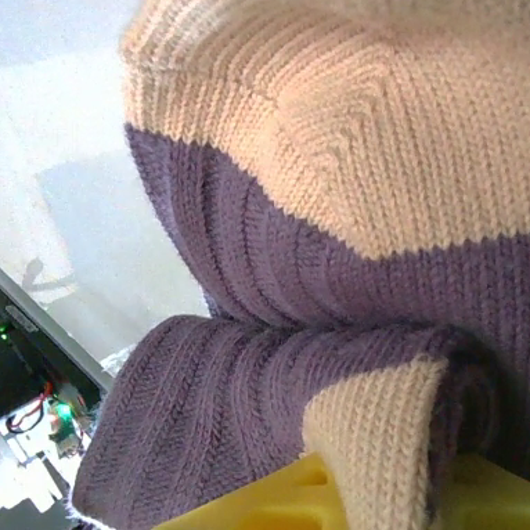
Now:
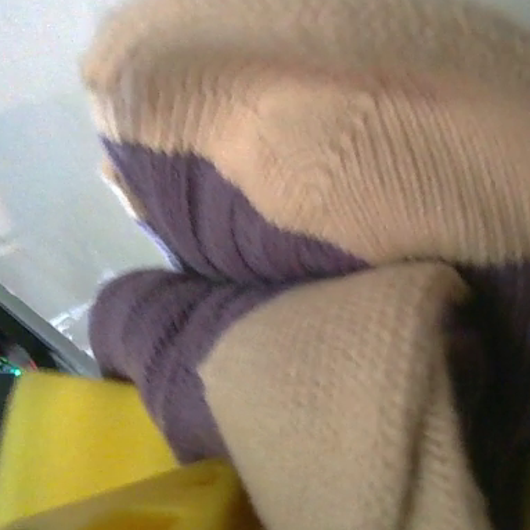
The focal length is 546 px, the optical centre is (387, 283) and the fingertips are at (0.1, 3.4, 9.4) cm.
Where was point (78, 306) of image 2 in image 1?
[125, 347]
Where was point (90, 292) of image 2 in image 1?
[136, 334]
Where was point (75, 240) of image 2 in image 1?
[125, 283]
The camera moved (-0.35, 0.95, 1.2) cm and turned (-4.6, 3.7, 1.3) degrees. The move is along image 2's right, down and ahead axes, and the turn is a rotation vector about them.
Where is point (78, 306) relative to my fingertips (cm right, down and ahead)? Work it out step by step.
In image 1: (125, 347)
Lens distortion: small
Corrected for the turn = (125, 347) rotated by (4.6, -3.7, -1.3) degrees = (83, 311)
Shift in x = 83 − 78 = 5 px, too small to triangulate
Depth ≈ 23.1 cm
Right of the camera = (x − centre x) × depth ÷ focal length = (78 − 387) × 23.1 ÷ 546 = -13.1 cm
Down from the camera = (y − centre y) × depth ÷ focal length = (306 − 283) × 23.1 ÷ 546 = 1.0 cm
Offset = (right, down, depth) − fingertips = (-13.1, 1.0, 23.1) − (0.1, 3.4, 9.4) = (-13.2, -2.4, 13.7) cm
Would closing now pinch that exact spot? no
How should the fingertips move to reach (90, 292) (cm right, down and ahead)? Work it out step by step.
In image 1: (136, 334)
Lens distortion: small
Corrected for the turn = (136, 334) rotated by (4.6, -3.7, -1.3) degrees = (94, 297)
Shift in y = 297 − 292 = 5 px, too small to triangulate
Depth ≈ 20.7 cm
Right of the camera = (x − centre x) × depth ÷ focal length = (90 − 387) × 20.7 ÷ 546 = -11.3 cm
Down from the camera = (y − centre y) × depth ÷ focal length = (292 − 283) × 20.7 ÷ 546 = 0.3 cm
Offset = (right, down, depth) − fingertips = (-11.3, 0.3, 20.7) − (0.1, 3.4, 9.4) = (-11.4, -3.1, 11.3) cm
Would closing now pinch that exact spot? no
